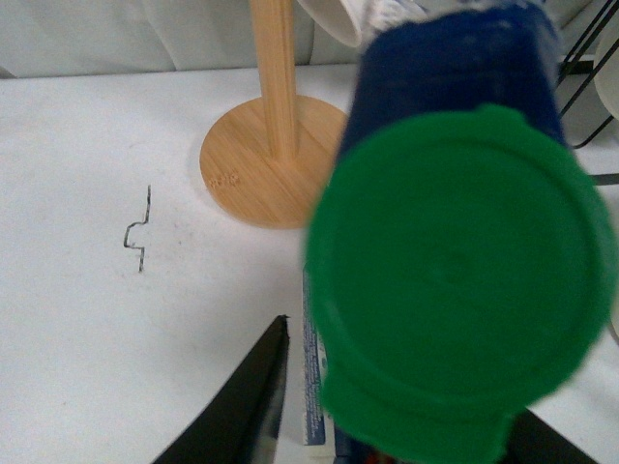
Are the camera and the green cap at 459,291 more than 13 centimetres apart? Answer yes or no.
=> No.
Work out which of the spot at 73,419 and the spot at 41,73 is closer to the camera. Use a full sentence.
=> In the depth comparison of the spot at 73,419 and the spot at 41,73, the closer one is the spot at 73,419.
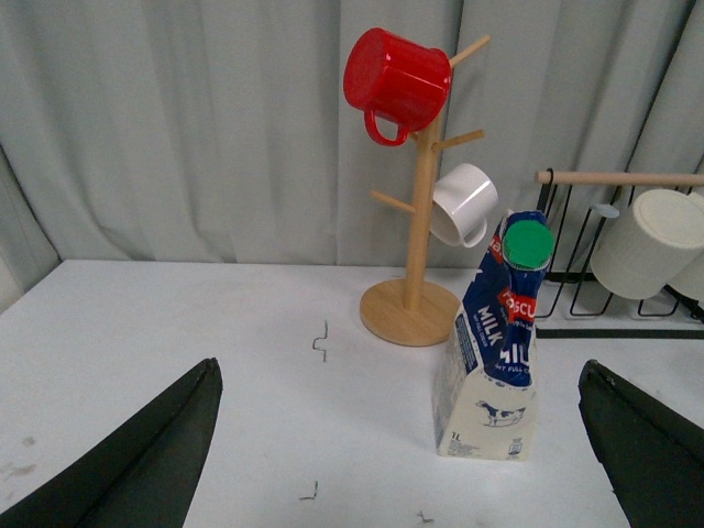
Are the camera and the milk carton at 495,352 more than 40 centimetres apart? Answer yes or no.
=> No.
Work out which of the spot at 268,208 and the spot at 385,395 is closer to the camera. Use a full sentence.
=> In the depth comparison of the spot at 268,208 and the spot at 385,395, the closer one is the spot at 385,395.
